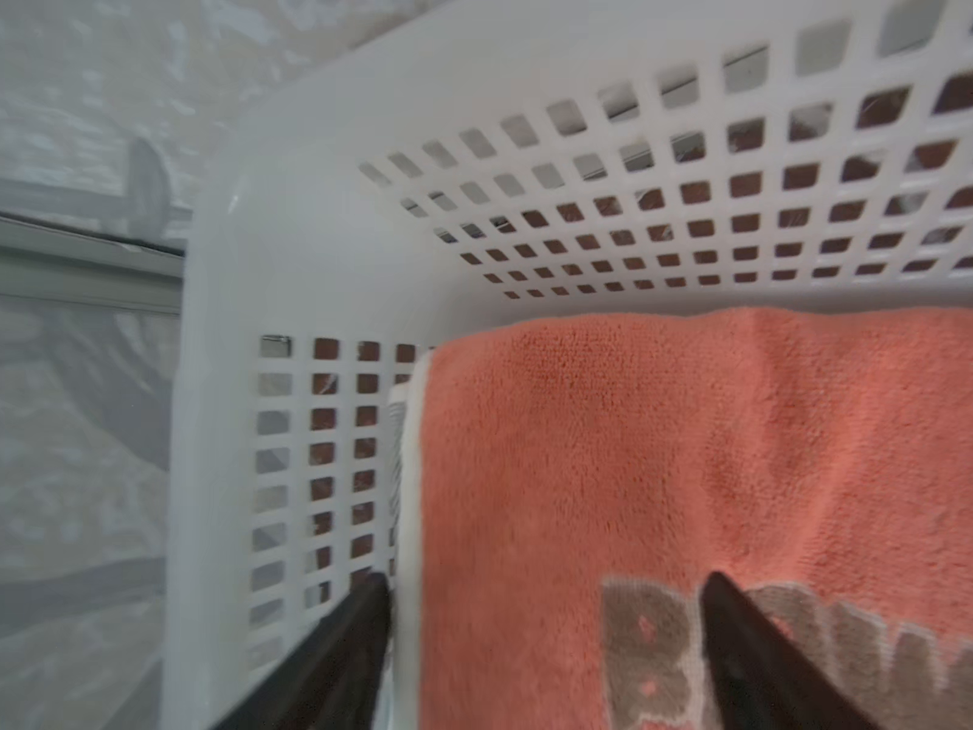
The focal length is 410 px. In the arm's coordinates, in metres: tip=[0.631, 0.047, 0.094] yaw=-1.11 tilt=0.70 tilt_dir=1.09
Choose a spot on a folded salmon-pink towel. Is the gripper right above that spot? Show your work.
Folded salmon-pink towel: at (723, 473)
Spot straight below the gripper: (609, 537)
Error right in the picture: about 0.036 m
Error up in the picture: about 0.021 m
Picture right, in the arm's axes = (cos(yaw), sin(yaw)) = (cos(-1.11), sin(-1.11)) = (0.445, -0.896)
Picture up, in the arm's axes = (-sin(yaw), cos(yaw)) = (0.896, 0.445)
Move = error right * picture right + error up * picture up = 0.036 * (0.445, -0.896) + 0.021 * (0.896, 0.445) = (0.035, -0.023) m
Target = tip + move = (0.631, 0.047) + (0.035, -0.023) = (0.666, 0.024) m
Distance to move = sqrt(0.035^2 + (-0.023)^2) = 0.042 m
Lined up (within 0.02 m)? 0.042 >= 0.02, so no
